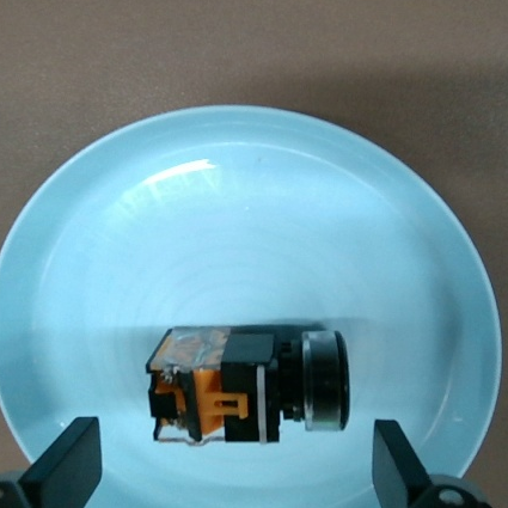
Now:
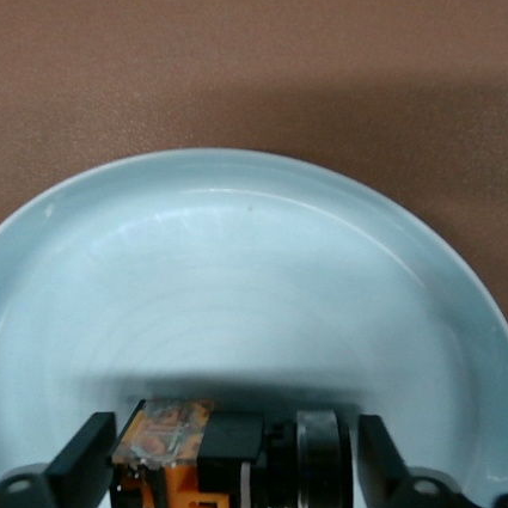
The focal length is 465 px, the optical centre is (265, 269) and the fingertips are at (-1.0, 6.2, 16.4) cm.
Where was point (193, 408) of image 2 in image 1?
[213, 333]
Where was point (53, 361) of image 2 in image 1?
[93, 297]
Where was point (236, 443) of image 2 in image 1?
[253, 351]
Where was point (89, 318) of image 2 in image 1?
[122, 259]
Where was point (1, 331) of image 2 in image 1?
[48, 272]
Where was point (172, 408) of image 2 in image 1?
[196, 333]
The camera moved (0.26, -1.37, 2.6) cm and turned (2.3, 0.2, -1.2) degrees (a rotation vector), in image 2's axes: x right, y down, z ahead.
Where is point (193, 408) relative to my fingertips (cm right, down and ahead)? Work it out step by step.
Match in image 1: (213, 333)
Lens distortion: small
Without the rotation = (213, 333) rotated by (-2.3, -0.2, 1.2) degrees = (209, 351)
Shift in y = 351 - 408 = -57 px
Pixels from centre = 351 - 269 = 82 px
Depth = (focal length * move down - pixels from centre * move ahead) / shift = (465 * (-1.37) - 82 * 2.6) / (-57) = (-637.05 - 213.2) / (-57) = -850.25 / (-57) = 14.9 cm
Right of the camera = (x - centre x) * depth / focal length = (193 - 265) * 14.9 / 465 = -2.3 cm
Down from the camera = (y - centre y) * depth / focal length = (408 - 269) * 14.9 / 465 = 4.5 cm
From the fingertips = (right, down, depth) - fingertips = (-2.3, 4.5, 14.9) - (-1.0, 6.2, 16.4) = (-1.3, -1.7, -1.5) cm
Between the fingers? no
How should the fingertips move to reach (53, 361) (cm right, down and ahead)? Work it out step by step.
Match in image 1: (93, 297)
Lens distortion: small
Without the rotation = (93, 297) rotated by (-2.3, -0.2, 1.2) degrees = (90, 312)
Shift in y = 312 - 361 = -49 px
Pixels from centre = 312 - 269 = 43 px
Depth = (focal length * move down - pixels from centre * move ahead) / shift = (465 * (-1.37) - 43 * 2.6) / (-49) = (-637.05 - 111.8) / (-49) = -748.85 / (-49) = 15.3 cm
Right of the camera = (x - centre x) * depth / focal length = (53 - 265) * 15.3 / 465 = -7.0 cm
Down from the camera = (y - centre y) * depth / focal length = (361 - 269) * 15.3 / 465 = 3.0 cm
From the fingertips = (right, down, depth) - fingertips = (-7.0, 3.0, 15.3) - (-1.0, 6.2, 16.4) = (-6.0, -3.2, -1.1) cm
Between the fingers? no
